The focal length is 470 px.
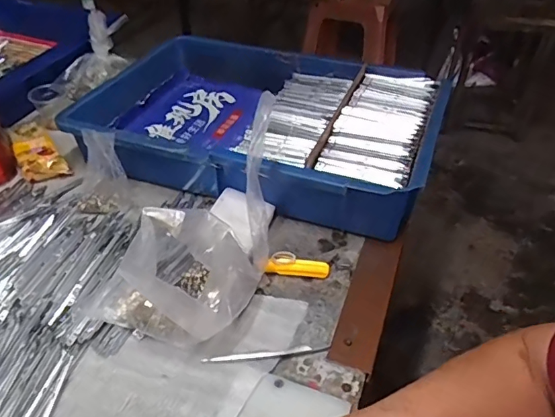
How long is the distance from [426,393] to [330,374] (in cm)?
10.4

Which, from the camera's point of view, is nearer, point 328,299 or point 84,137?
point 328,299

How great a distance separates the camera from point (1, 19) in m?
0.875

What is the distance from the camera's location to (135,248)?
14.76 inches

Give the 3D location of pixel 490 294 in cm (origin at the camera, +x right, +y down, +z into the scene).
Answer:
(53.9, 21.7, 119.8)

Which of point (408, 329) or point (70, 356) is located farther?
point (408, 329)

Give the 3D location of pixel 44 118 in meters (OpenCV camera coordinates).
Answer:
(-0.325, -0.126, 0.661)

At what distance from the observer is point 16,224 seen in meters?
0.495

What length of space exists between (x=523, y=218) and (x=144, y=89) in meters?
1.301

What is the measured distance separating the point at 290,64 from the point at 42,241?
0.414 m

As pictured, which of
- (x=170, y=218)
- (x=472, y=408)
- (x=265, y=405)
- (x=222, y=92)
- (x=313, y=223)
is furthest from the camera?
(x=222, y=92)

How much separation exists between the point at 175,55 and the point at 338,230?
423 mm

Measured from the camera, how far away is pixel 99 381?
1.265 feet

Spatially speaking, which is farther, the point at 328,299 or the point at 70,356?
the point at 328,299

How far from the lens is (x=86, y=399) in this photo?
37.5cm

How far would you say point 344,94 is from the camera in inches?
24.96

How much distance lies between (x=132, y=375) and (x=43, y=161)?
312 millimetres

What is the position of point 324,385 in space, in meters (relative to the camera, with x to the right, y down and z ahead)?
(0.038, 0.143, 0.385)

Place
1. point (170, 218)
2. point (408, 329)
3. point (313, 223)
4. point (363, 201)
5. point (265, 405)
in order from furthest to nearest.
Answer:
point (408, 329) > point (313, 223) > point (363, 201) > point (170, 218) > point (265, 405)

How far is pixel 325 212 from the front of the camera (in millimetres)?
497

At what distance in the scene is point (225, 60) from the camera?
0.729m

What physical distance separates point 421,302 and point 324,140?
870 mm

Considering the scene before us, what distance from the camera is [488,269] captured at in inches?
49.93
